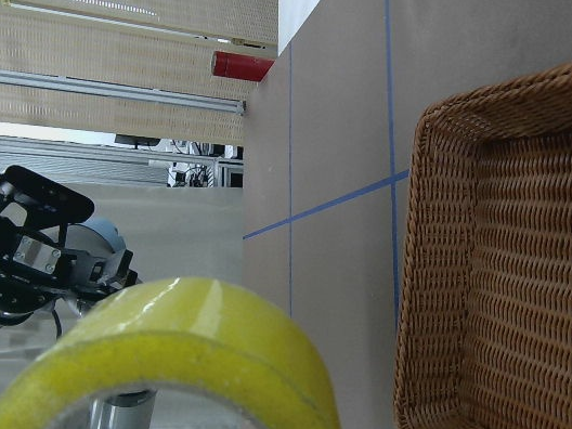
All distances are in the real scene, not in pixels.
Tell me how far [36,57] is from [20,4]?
0.173m

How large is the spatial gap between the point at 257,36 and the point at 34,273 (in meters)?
1.707

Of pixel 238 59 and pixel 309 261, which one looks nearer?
pixel 309 261

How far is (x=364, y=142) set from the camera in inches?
29.95

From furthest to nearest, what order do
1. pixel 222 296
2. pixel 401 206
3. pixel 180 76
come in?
pixel 180 76 > pixel 401 206 > pixel 222 296

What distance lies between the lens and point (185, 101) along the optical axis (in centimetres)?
140.1

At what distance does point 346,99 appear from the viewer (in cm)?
82.6

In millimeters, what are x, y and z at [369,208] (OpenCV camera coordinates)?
(122, -9, 732)

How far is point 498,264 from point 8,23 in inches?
69.31

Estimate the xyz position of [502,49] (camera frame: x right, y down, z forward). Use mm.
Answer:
(213, -163, 498)

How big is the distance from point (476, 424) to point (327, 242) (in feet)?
1.396

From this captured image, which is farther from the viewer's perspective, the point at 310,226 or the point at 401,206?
the point at 310,226

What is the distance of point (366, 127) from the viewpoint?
0.756 meters

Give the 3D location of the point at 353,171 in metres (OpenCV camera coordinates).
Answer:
(0.106, -0.067, 0.787)

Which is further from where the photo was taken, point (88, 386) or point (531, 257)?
point (531, 257)

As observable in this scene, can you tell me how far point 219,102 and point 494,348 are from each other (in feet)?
3.706

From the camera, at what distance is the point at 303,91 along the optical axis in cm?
101.3

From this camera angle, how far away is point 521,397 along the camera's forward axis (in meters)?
0.436

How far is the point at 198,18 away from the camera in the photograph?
6.145 feet

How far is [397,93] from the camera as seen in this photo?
2.223 ft

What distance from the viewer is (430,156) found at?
0.506m

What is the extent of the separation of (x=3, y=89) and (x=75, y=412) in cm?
189.8

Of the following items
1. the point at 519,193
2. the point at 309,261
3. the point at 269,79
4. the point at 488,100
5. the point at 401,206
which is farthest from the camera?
the point at 269,79
